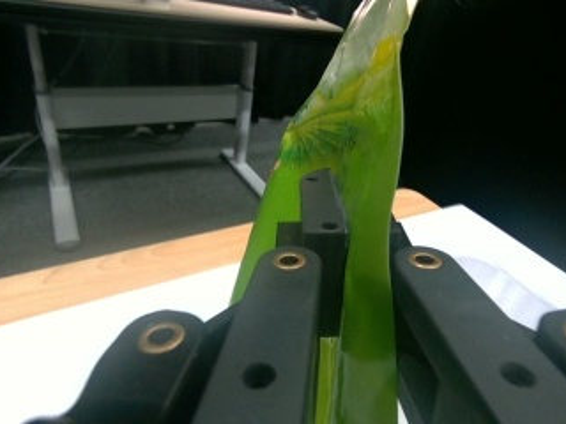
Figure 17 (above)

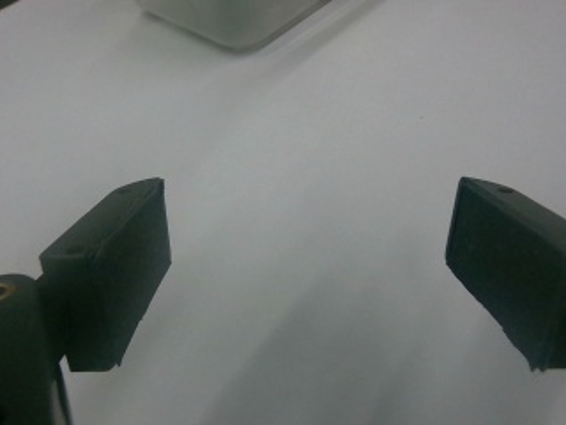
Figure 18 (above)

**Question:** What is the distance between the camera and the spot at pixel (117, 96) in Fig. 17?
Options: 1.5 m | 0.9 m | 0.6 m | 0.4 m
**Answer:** 1.5 m

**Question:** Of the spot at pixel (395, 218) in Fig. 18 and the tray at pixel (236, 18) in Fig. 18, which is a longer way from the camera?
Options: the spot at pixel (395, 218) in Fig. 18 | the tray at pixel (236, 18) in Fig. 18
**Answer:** the tray at pixel (236, 18) in Fig. 18

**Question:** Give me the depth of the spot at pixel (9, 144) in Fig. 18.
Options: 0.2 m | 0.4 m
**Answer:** 0.2 m

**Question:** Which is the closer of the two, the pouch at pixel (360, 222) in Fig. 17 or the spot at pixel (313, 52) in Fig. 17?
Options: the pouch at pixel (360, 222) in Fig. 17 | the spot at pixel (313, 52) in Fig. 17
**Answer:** the pouch at pixel (360, 222) in Fig. 17

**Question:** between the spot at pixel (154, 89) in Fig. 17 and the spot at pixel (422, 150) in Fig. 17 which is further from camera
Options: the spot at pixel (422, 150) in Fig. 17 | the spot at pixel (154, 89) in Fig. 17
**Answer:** the spot at pixel (154, 89) in Fig. 17

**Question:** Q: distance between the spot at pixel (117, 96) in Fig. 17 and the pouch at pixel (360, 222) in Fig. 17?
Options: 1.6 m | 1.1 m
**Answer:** 1.6 m

